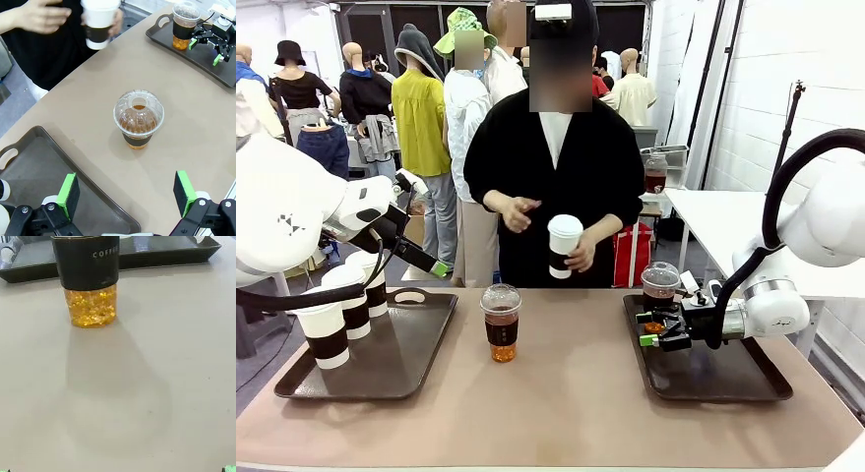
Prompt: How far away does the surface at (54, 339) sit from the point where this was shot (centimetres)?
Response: 40.6 centimeters.

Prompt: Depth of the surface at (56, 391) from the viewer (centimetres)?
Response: 32.3 centimeters.

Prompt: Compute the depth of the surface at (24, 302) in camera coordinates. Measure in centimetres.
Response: 50.7 centimeters.

